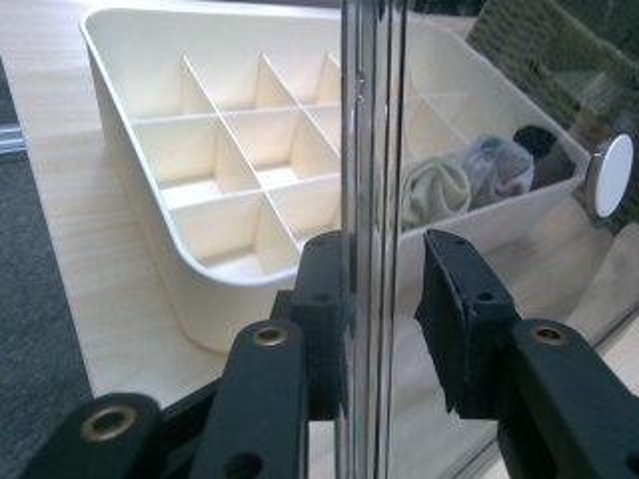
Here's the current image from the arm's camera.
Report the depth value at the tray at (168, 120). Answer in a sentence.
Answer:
The tray at (168, 120) appears at a camera distance of 24.5 cm.
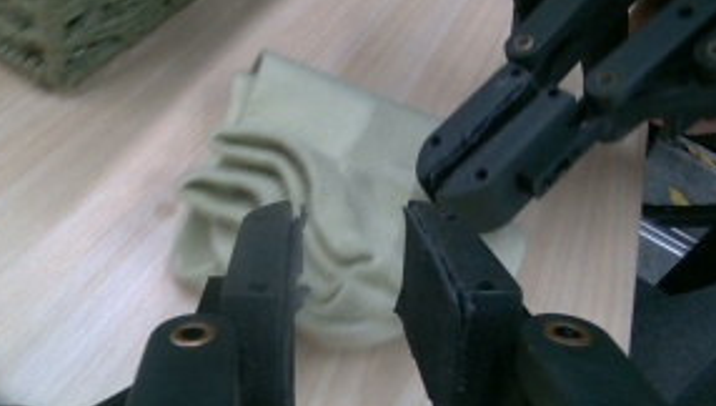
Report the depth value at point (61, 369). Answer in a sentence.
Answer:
Point (61, 369) appears at a camera distance of 12.0 cm.
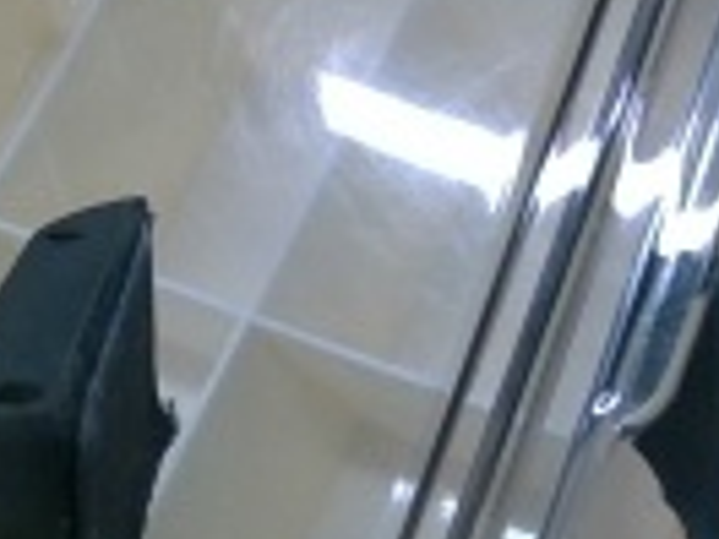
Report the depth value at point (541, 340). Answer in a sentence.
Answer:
Point (541, 340) appears at a camera distance of 9.3 cm.
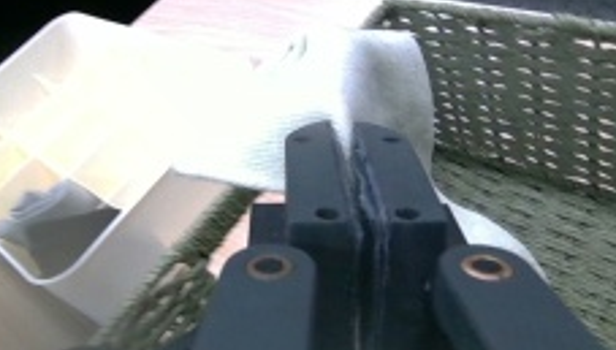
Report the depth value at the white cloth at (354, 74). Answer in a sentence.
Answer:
The white cloth at (354, 74) appears at a camera distance of 13.7 cm.
